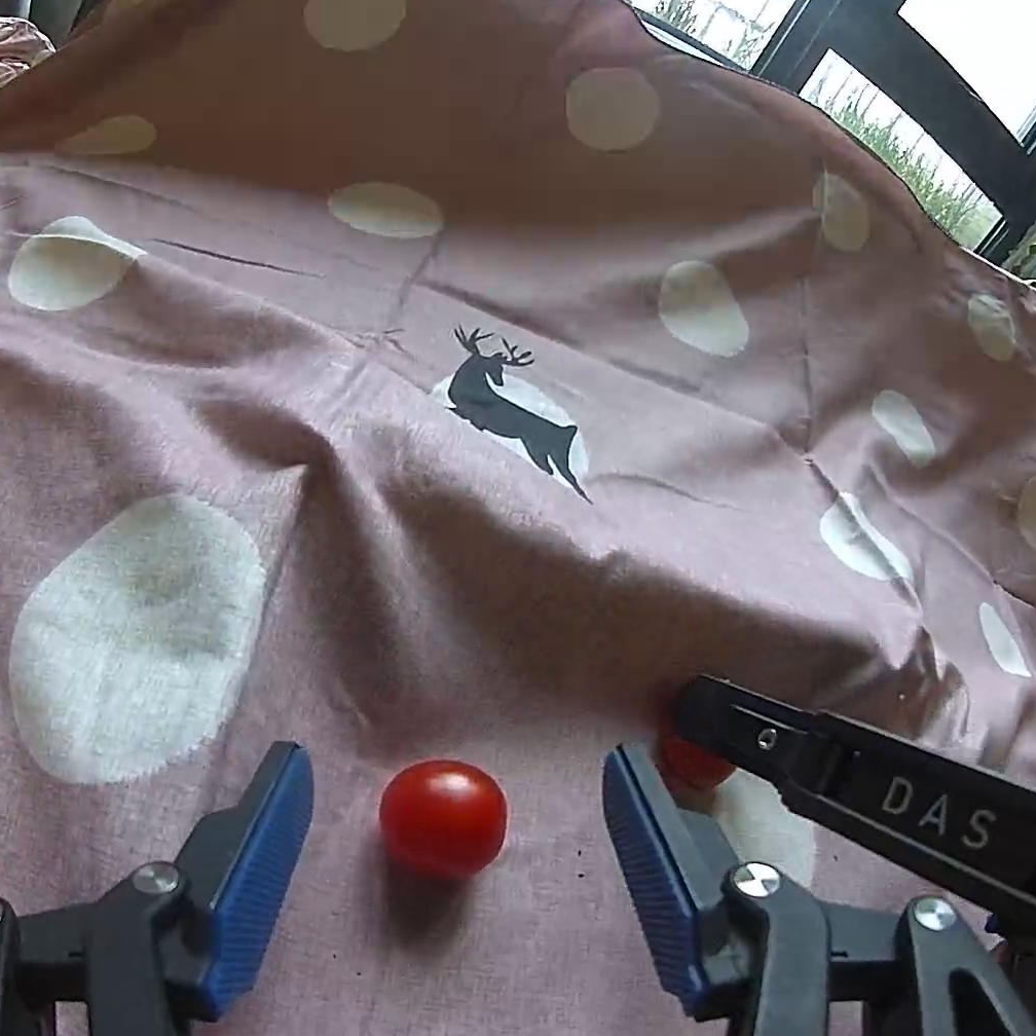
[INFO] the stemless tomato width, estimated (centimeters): 2.8
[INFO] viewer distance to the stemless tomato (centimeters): 12.6
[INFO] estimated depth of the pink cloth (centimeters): 14.8
